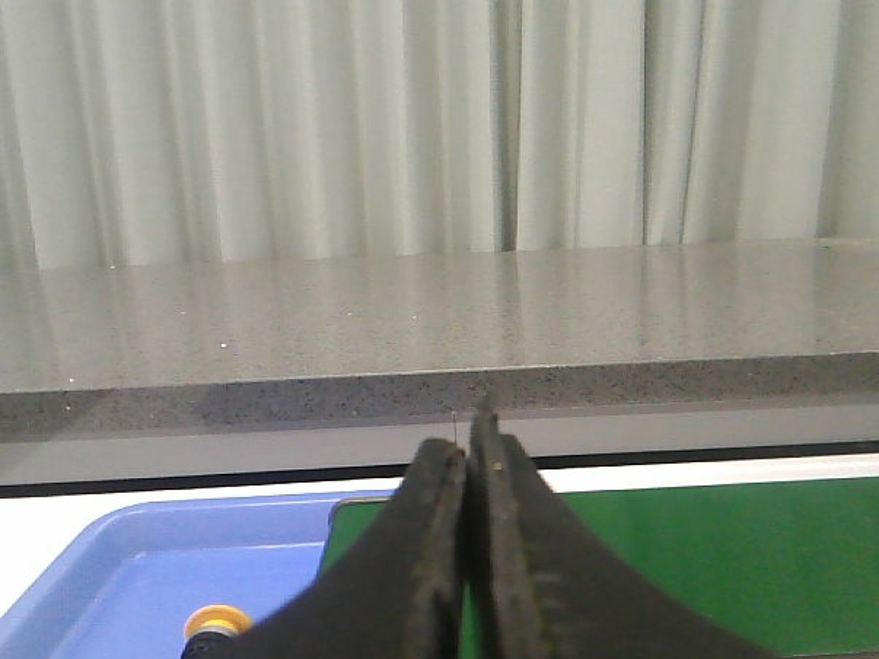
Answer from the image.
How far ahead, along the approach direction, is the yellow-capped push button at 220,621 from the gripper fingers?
Projected onto the approach axis, the distance from the fingertips to the yellow-capped push button at 220,621 comes to 21.3cm.

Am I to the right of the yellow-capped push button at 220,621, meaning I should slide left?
yep

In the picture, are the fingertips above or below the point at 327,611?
The fingertips appear above the point at 327,611 in the picture.

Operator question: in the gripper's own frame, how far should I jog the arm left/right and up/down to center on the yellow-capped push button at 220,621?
In the gripper's own frame, pointing the fingers straight at the yellow-capped push button at 220,621 calls for a shift of 12.9cm left and 21.6cm down.

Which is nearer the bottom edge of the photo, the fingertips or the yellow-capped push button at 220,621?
The yellow-capped push button at 220,621 is closer to the bottom edge than the fingertips.

